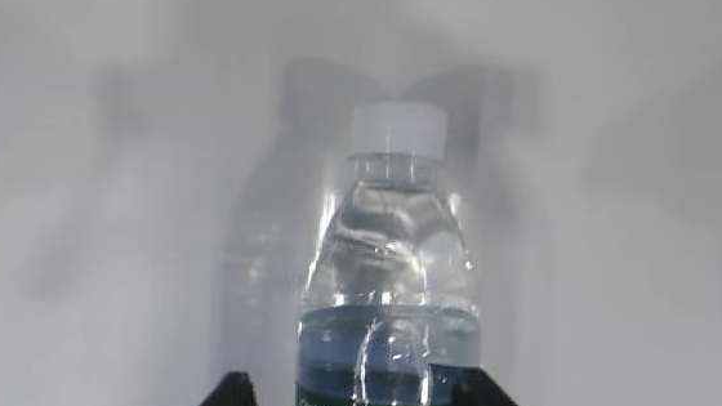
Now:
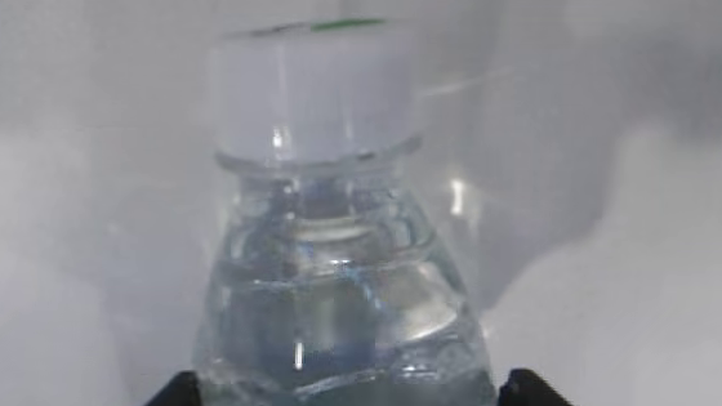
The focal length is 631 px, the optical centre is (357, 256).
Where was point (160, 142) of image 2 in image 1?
[198, 217]
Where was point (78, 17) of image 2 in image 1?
[155, 157]
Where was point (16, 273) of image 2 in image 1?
[114, 309]
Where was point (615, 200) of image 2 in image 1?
[455, 216]
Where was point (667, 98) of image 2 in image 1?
[466, 157]
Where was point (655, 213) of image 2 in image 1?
[480, 221]
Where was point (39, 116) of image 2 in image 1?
[133, 211]
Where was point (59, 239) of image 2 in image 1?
[141, 283]
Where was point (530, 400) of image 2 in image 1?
on the gripper
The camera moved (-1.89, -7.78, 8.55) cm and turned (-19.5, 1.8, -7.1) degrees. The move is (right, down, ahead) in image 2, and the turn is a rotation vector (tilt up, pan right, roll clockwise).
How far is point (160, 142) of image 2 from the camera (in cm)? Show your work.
Match in image 1: (198, 217)
Lens distortion: small
Without the rotation = (198, 217) rotated by (19.5, -1.8, 7.1) degrees = (182, -37)
Disparity in y = -37 - 142 = -179 px
Pixels from centre = -37 - 256 = -293 px
Depth = (focal length × move down - pixels from centre × move ahead) / disparity = (631 × (-7.78) - (-293) × 8.55) / (-179) = (-4909.18 - (-2505.15)) / (-179) = -2404.03 / (-179) = 13.4 cm
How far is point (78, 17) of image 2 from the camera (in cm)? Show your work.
Match in image 1: (155, 157)
Lens distortion: small
Without the rotation = (155, 157) rotated by (19.5, -1.8, 7.1) degrees = (135, -119)
Disparity in y = -119 - 17 = -136 px
Pixels from centre = -119 - 256 = -375 px
Depth = (focal length × move down - pixels from centre × move ahead) / disparity = (631 × (-7.78) - (-375) × 8.55) / (-136) = (-4909.18 - (-3206.25)) / (-136) = -1702.93 / (-136) = 12.5 cm
